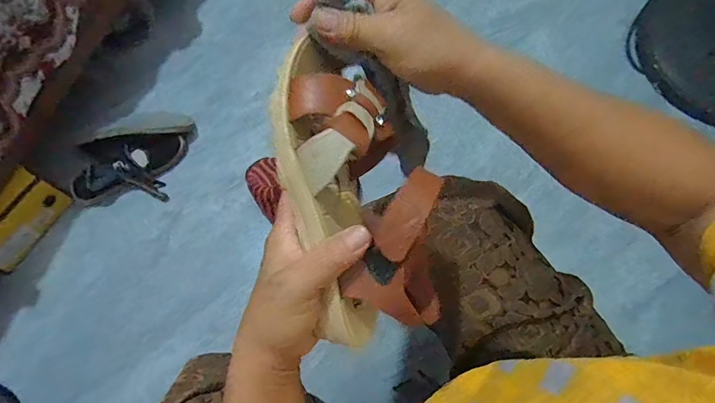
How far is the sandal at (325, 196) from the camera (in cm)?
29.5
